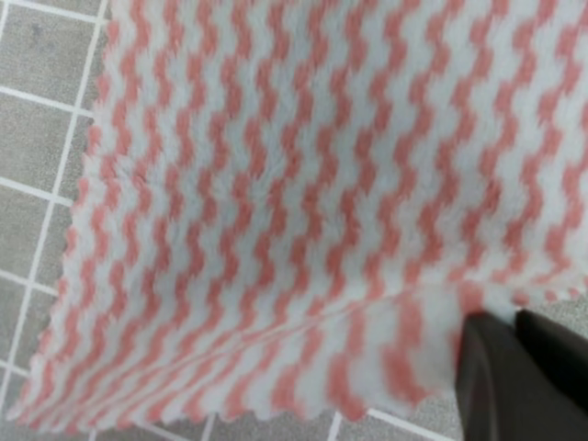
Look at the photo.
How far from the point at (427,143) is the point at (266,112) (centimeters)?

Close to 5.1 cm.

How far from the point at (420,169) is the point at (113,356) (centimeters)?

Close to 11.6 cm.

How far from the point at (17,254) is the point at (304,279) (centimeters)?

Close to 13.8 cm.

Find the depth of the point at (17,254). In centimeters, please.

24.0 cm from the camera.

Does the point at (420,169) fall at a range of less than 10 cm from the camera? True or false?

false

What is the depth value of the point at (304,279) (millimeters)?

Somewhere near 173 mm.

